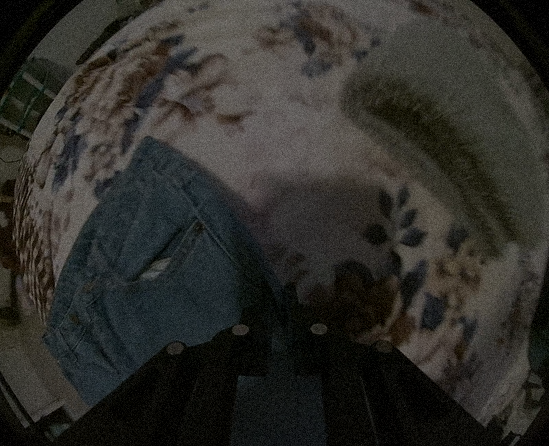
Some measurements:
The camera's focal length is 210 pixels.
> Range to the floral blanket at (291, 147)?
0.195 m
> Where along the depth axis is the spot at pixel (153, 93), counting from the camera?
0.208 m
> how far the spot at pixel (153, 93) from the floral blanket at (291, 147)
0.216 m
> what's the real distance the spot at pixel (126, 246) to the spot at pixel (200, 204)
0.100 m
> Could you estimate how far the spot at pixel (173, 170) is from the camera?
0.176 m
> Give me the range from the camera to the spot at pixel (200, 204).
0.172 m
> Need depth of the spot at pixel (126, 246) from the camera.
0.180 m
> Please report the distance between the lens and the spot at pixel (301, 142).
0.194 m
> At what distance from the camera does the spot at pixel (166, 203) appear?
0.179 m
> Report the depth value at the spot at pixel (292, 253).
0.181 m
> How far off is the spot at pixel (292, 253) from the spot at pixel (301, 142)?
0.108 m
